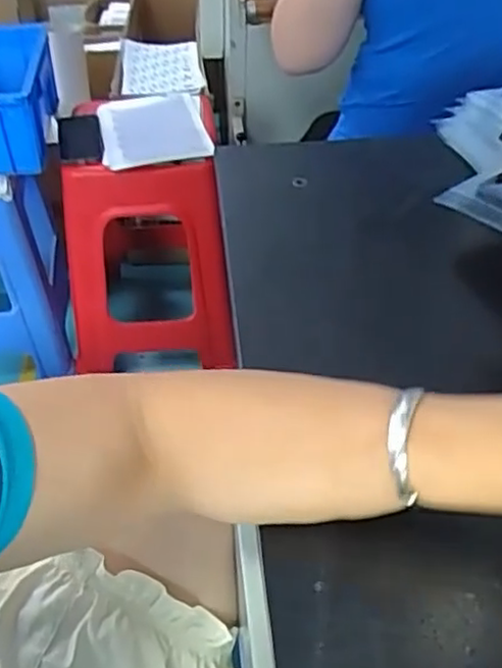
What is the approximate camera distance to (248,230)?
598 mm

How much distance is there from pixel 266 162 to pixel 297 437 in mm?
351

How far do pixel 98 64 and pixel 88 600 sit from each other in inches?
66.69

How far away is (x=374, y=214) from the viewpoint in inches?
23.02

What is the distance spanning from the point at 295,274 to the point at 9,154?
0.76 metres

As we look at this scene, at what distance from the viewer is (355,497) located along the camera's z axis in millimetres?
346

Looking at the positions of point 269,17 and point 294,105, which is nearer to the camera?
point 269,17

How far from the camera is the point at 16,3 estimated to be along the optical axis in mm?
2332

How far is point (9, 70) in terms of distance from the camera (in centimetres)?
128.2

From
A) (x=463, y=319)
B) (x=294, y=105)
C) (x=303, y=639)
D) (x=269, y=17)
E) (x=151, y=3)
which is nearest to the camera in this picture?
(x=303, y=639)

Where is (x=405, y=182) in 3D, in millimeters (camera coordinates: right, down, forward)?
(120, -117, 585)

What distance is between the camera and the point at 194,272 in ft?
4.59

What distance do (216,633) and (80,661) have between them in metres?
0.10

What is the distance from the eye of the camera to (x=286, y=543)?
14.56 inches

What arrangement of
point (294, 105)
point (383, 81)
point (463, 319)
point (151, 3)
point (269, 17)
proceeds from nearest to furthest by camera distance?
1. point (463, 319)
2. point (383, 81)
3. point (269, 17)
4. point (294, 105)
5. point (151, 3)

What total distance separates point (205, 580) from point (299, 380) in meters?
0.18

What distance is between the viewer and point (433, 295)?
1.881 ft

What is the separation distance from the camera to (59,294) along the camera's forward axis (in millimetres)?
1433

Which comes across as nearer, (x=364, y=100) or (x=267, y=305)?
(x=267, y=305)

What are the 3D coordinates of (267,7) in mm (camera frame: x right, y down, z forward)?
(21, -480, 1116)

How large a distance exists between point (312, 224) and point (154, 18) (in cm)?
161.0

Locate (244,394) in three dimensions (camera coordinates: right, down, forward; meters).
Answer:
(-0.004, 0.031, 0.360)

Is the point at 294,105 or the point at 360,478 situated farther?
the point at 294,105
